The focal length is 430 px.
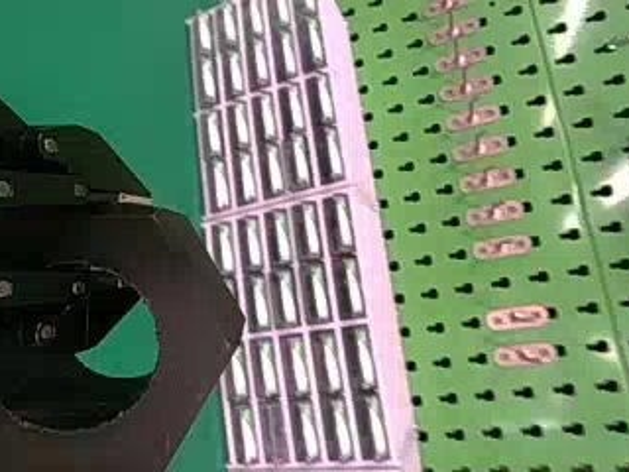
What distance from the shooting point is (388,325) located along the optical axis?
566 millimetres

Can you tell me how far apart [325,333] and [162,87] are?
15.47 inches

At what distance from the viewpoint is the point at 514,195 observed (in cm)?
59.7

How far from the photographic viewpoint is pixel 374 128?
688mm

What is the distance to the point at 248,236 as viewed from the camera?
1.862 ft

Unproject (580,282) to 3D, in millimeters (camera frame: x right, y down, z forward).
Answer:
(353, 61, 553)

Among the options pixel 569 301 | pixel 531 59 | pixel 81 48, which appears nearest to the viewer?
pixel 81 48

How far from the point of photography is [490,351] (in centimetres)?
58.1

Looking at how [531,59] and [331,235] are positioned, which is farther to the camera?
[531,59]

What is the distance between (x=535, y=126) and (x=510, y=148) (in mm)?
45

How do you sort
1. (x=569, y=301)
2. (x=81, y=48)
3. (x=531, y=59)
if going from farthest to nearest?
(x=531, y=59)
(x=569, y=301)
(x=81, y=48)

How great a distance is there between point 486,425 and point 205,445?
372mm

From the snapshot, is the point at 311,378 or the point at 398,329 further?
the point at 398,329

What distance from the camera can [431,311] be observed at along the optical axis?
0.618 meters

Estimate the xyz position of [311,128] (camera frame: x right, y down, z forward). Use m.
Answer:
(-0.004, -0.140, 0.557)

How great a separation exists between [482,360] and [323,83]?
44.1 centimetres

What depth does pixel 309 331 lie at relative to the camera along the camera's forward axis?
1.710ft

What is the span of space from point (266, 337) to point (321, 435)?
0.135 metres

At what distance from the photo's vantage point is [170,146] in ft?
1.864

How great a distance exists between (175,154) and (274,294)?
9.03 inches

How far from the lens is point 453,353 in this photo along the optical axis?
1.965ft

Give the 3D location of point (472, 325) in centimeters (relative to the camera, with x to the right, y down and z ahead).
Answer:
(22.6, 12.8, 60.2)

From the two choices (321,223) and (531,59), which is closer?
(321,223)
